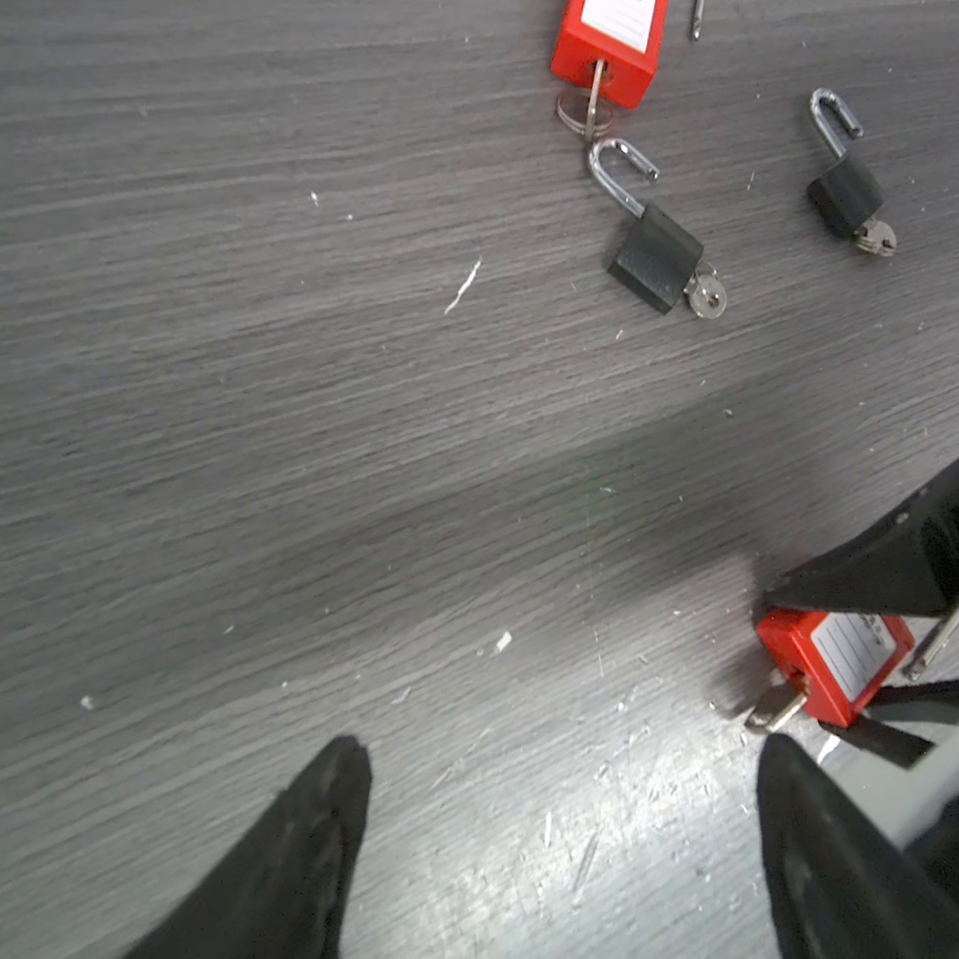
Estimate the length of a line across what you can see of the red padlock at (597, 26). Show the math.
Actual span ≈ 3.9 cm
Edges: (563, 18), (660, 42)
Span in pixels = √((660 − 563)² + (42 − 18)²) = 100 px
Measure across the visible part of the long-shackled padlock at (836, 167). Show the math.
Actual span ≈ 7.4 cm
Edges: (814, 91), (861, 249)
Span in pixels = √((861 − 814)² + (249 − 91)²) = 165 px
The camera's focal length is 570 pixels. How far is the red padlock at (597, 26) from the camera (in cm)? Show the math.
Depth = focal length × actual span ÷ span in pixels = 570 × 3.9 ÷ 100 = 22.2 cm
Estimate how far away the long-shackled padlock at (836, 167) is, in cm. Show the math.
Depth = focal length × actual span ÷ span in pixels = 570 × 7.4 ÷ 165 = 25.6 cm
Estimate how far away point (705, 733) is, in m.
0.20
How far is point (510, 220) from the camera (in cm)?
21.5
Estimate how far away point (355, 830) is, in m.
0.09
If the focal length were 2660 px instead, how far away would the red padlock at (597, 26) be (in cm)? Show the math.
Depth = focal length × actual span ÷ span in pixels = 2660 × 3.9 ÷ 100 = 103.7 cm
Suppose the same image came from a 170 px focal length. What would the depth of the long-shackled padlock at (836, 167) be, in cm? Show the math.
Depth = focal length × actual span ÷ span in pixels = 170 × 7.4 ÷ 165 = 7.6 cm
